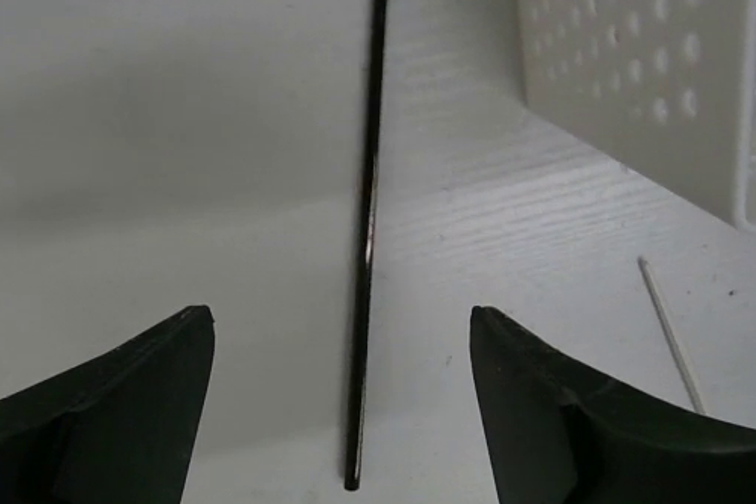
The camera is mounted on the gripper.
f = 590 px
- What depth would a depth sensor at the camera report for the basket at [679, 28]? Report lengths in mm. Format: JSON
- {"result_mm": 100}
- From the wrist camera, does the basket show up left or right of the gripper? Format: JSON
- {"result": "right"}
